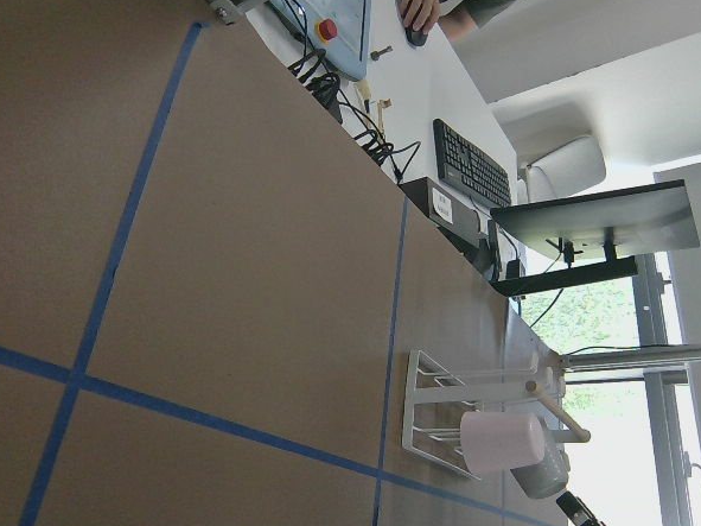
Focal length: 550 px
### Estimate the camera's range to the spot at (x=415, y=337). I need it in m. Return JSON.
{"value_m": 0.779}

### is the camera less than 0.3 m away from the spot at (x=211, y=518)
Return JSON.
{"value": false}

### Estimate depth: the spot at (x=254, y=452). I need it in m. Return JSON.
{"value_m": 0.491}

### Which is farther away in this picture, the spot at (x=425, y=43) or the spot at (x=259, y=493)? Return JSON.
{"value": "spot at (x=425, y=43)"}

### Is it more than 0.41 m from the camera to the spot at (x=338, y=195)? Return JSON.
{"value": true}

### Tell me how far into the scene the spot at (x=661, y=26) sits, measured from the camera. I need it in m. Return JSON.
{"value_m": 2.034}

### Please estimate how far the spot at (x=425, y=43) lies from the spot at (x=259, y=493). I need it in m. Return JSON.
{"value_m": 1.045}

